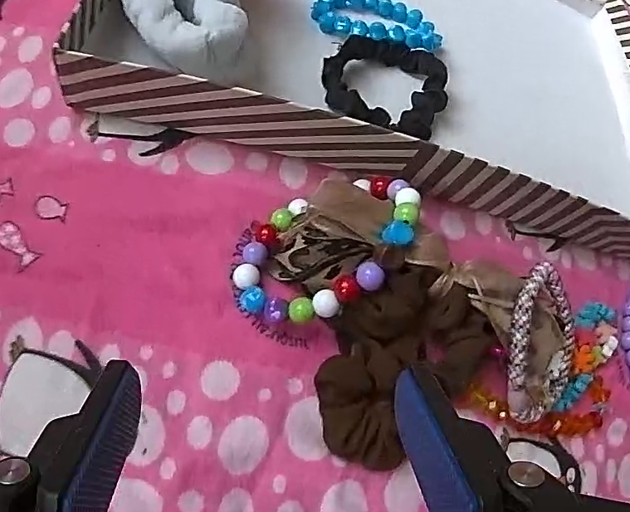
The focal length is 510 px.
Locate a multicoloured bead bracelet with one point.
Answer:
[321, 250]

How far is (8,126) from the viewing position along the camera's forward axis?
0.186 meters

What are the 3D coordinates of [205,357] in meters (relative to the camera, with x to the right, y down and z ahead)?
(-0.038, 0.036, 0.176)

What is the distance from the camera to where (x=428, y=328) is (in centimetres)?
18.4

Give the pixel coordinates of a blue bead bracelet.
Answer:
[375,16]

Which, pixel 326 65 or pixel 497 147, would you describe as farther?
pixel 497 147

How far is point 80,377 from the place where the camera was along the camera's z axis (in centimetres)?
16.0

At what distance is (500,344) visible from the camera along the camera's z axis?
7.38 inches

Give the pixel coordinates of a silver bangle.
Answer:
(541,339)

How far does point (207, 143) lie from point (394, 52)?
0.359 ft

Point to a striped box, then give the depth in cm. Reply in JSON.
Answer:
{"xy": [247, 119], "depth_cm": 19.2}

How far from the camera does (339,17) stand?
0.242 meters

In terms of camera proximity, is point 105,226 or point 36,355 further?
point 105,226

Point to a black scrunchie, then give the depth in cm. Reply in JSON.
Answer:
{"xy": [384, 83], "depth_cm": 24.6}

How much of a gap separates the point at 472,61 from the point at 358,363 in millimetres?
196

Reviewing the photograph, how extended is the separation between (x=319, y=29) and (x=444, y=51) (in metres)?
0.075

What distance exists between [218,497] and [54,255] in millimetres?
106

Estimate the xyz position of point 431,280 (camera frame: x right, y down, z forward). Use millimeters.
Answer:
(42, 9, 181)

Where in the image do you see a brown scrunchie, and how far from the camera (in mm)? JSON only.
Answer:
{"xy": [373, 373], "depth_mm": 170}

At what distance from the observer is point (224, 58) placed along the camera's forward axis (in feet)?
0.628

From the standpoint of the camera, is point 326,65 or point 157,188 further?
point 326,65

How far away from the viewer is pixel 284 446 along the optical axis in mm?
171

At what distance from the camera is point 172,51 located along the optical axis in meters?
0.181
